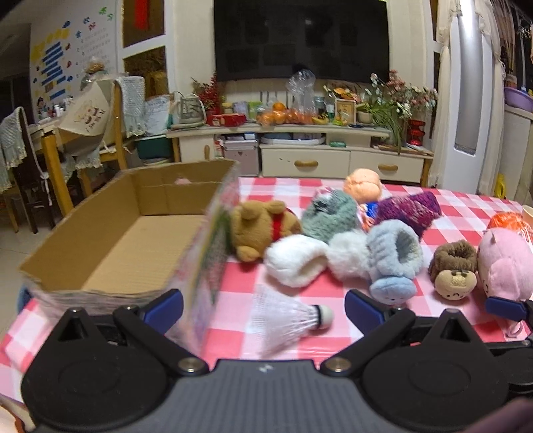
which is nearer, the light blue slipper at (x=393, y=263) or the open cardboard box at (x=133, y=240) The light blue slipper.
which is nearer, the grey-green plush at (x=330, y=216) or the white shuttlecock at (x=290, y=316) The white shuttlecock.
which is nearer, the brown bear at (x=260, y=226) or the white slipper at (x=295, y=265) The white slipper.
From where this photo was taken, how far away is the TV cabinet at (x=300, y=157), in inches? Approximately 51.1 inches.
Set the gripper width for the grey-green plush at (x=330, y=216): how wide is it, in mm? Close to 79 millimeters.
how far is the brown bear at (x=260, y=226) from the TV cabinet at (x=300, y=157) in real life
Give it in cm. Straight line: 110.4 centimeters.
